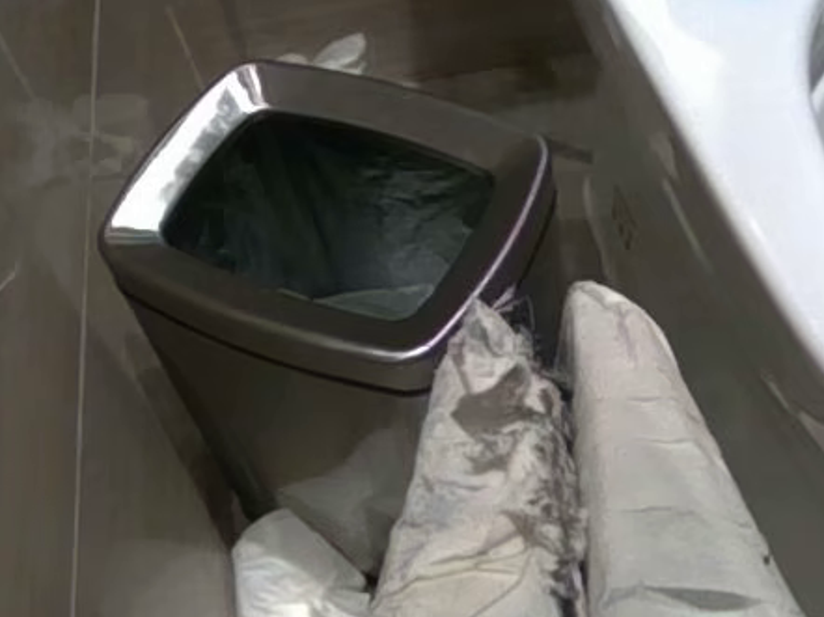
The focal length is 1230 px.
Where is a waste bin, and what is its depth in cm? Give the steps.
Position in the image: (329, 213)
Opposite edges: (212, 448), (401, 88)
Apparent size = sqrt((401 - 212)**2 + (448 - 88)**2) = 407 px
Actual size ~ 23.7 cm
Distance from the camera = focal length * actual size / apparent size = 1230 * 23.7 / 407 = 71.6 cm
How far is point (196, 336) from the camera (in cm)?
64.3
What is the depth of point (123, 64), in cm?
85.5
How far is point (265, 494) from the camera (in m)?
0.777
